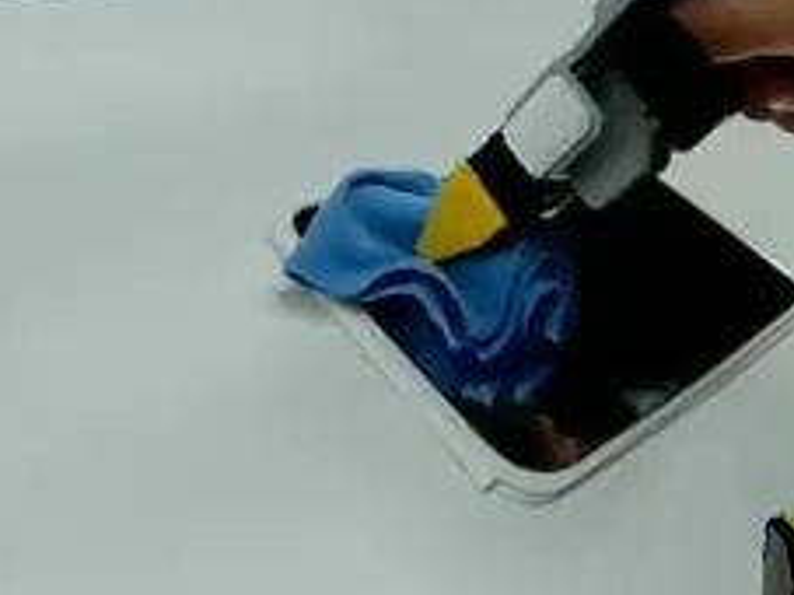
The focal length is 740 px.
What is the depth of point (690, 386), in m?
0.28
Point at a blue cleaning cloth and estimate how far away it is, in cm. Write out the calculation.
Position in the image: (484, 323)
Edge pixels: (336, 191), (557, 358)
Size in pixels = sqrt((557 - 336)**2 + (358 - 191)**2) = 277 px
True size ~ 10.7 cm
Depth = focal length * true size / size in pixels = 740 * 10.7 / 277 = 28.6 cm
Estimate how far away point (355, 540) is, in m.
0.21
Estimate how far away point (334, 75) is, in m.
0.49
